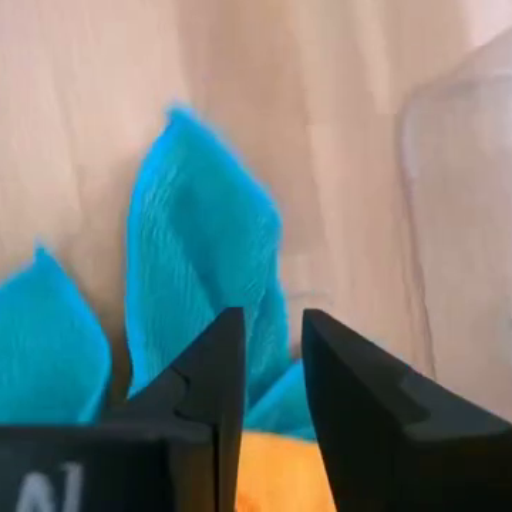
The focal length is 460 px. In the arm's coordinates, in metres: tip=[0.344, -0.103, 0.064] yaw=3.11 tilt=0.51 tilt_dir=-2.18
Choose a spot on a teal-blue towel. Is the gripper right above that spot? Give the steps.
Teal-blue towel: at (195, 249)
Spot straight below the gripper: (211, 315)
Error right in the image: about -0.009 m
Error up in the image: about 0.024 m
Image right, in the arm's axes = (cos(yaw), sin(yaw)) = (cos(3.11), sin(3.11)) = (-1.000, 0.032)
Image up, in the arm's axes = (-sin(yaw), cos(yaw)) = (-0.032, -1.000)
Move = error right * image right + error up * image up = -0.009 * (-1.000, 0.032) + 0.024 * (-0.032, -1.000) = (0.008, -0.024) m
Goal = tip + move = (0.344, -0.103) + (0.008, -0.024) = (0.352, -0.127) m
Distance to move = sqrt(0.008^2 + (-0.024)^2) = 0.025 m
Lined up (within 0.02 m)? 0.025 >= 0.02, so no
